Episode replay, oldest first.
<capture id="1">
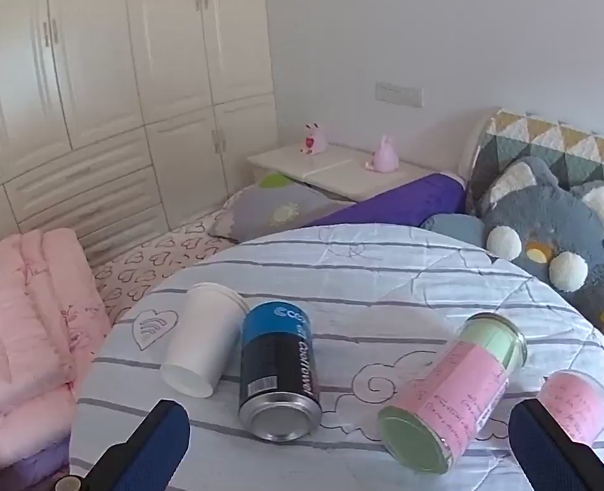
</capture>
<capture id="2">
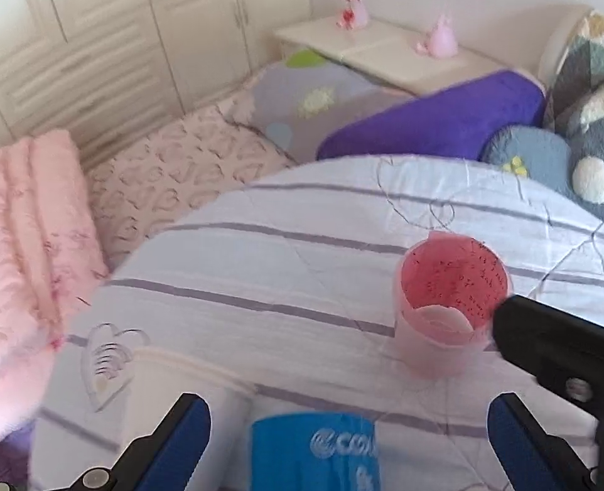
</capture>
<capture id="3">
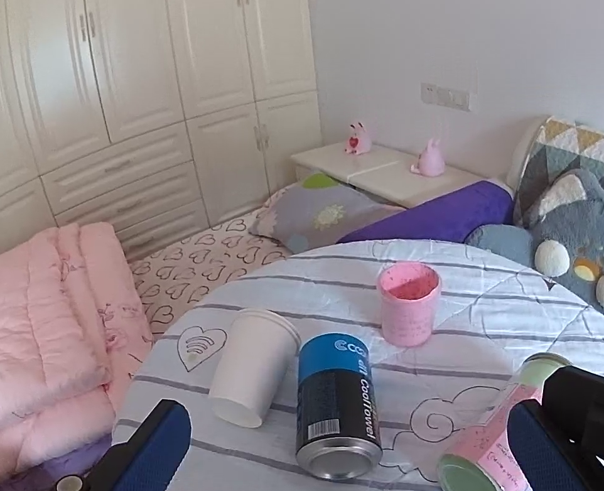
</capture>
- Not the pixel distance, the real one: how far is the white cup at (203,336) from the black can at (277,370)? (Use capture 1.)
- About 0.1 m.
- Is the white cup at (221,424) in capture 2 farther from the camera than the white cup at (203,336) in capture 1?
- Nope.
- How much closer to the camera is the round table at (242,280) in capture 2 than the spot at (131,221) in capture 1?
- 1.7 m.
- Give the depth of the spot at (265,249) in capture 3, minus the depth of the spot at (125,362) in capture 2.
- 1.2 m.
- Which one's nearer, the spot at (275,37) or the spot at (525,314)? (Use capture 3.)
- The spot at (525,314).
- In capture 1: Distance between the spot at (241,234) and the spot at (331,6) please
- About 1.2 m.
